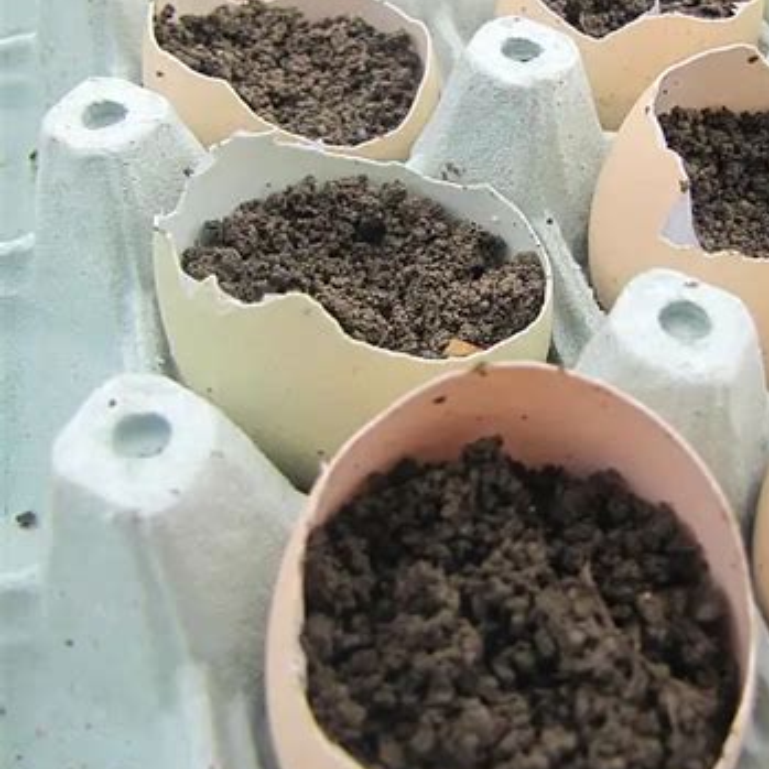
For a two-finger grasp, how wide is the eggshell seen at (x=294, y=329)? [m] 0.041 m
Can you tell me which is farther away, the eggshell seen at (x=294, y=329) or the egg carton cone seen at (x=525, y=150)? The egg carton cone
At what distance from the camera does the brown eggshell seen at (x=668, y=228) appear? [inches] 9.1 in
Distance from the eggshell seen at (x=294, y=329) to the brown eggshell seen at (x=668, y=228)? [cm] 4.5 cm
